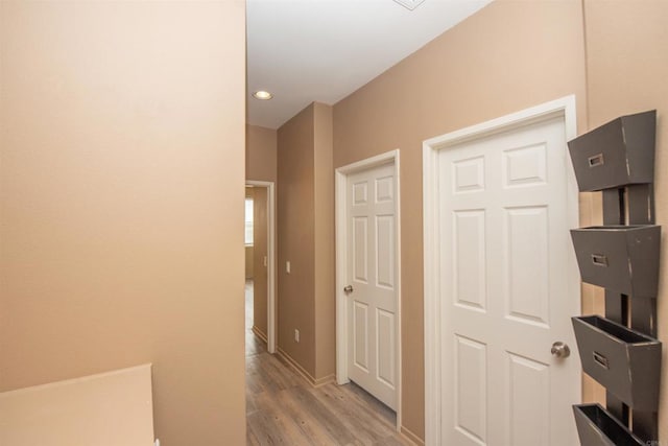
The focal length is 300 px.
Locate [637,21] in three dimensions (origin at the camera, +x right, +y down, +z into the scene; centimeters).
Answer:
(100, -67, 98)

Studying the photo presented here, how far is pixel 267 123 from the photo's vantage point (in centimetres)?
346

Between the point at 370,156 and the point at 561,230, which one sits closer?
the point at 561,230

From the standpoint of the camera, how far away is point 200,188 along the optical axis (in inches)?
47.9

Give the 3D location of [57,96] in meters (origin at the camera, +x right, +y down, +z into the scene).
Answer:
(-0.95, -0.43, 1.02)

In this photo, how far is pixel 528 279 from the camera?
152 cm

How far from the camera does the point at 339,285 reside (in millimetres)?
2848

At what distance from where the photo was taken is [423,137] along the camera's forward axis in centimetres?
199

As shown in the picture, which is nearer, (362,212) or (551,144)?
(551,144)

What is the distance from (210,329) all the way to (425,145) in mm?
1651

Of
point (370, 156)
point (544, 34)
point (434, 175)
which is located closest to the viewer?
point (544, 34)

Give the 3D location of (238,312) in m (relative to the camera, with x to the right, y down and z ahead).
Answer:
(-0.41, 0.39, 1.27)

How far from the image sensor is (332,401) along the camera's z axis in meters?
2.58

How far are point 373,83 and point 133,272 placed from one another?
2163mm

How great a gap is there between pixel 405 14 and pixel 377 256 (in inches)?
67.3

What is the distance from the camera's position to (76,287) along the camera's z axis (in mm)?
1033

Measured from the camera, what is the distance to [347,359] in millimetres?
2879

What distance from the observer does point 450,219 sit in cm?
191

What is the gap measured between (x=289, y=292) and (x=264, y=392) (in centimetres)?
99

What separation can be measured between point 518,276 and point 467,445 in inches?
43.7

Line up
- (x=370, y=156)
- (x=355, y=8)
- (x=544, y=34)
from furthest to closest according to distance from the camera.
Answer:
(x=370, y=156) > (x=355, y=8) > (x=544, y=34)

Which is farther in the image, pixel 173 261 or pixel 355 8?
pixel 355 8

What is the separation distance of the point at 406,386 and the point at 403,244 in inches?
39.9
